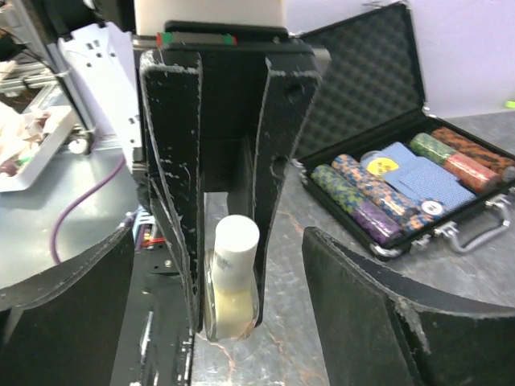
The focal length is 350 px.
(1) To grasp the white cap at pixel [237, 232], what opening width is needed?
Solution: 1.4 centimeters
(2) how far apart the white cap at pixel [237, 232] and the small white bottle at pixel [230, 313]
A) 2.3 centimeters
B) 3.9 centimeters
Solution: B
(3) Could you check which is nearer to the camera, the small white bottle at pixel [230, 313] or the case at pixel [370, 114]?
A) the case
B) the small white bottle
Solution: B
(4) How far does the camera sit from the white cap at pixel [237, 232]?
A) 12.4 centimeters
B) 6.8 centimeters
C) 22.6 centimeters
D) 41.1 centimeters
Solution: A
